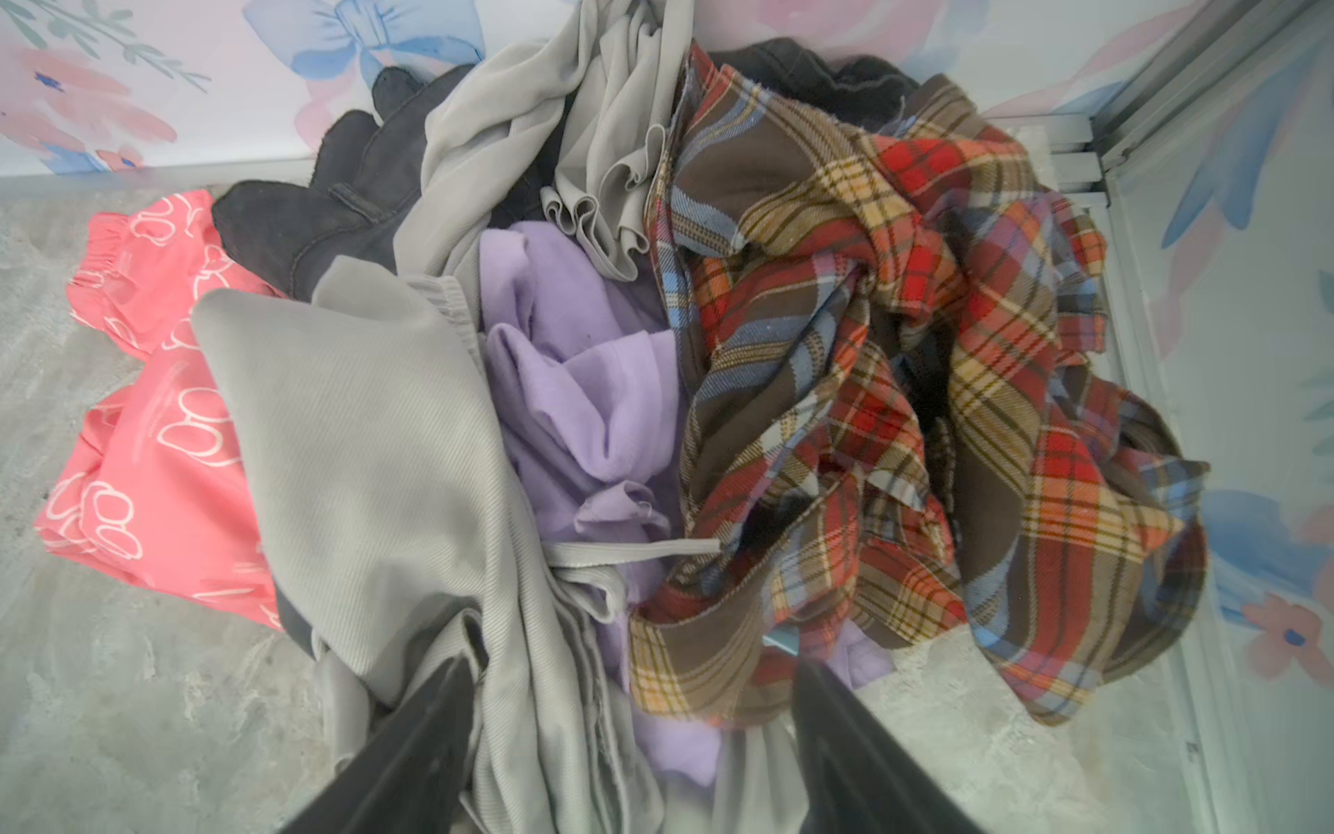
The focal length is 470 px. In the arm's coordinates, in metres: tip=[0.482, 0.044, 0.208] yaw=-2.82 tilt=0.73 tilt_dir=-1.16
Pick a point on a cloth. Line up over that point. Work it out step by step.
Cloth: at (577, 390)
Spot straight below the gripper: (639, 635)
Gap right in the picture ≈ -0.019 m
Gap up in the picture ≈ 0.072 m
Picture right, in the arm's axes = (cos(yaw), sin(yaw)) = (cos(-2.82), sin(-2.82)) = (-0.949, -0.316)
Picture up, in the arm's axes = (-sin(yaw), cos(yaw)) = (0.316, -0.949)
Move = gap right · picture right + gap up · picture up = -0.019 · (-0.949, -0.316) + 0.072 · (0.316, -0.949) = (0.041, -0.062) m
Target = tip + move = (0.482, 0.044) + (0.041, -0.062) = (0.523, -0.018) m
Distance to move = √(0.041² + (-0.062)²) = 0.074 m
Lined up before moving (within 0.02 m)? 0.074 ≥ 0.02, so no
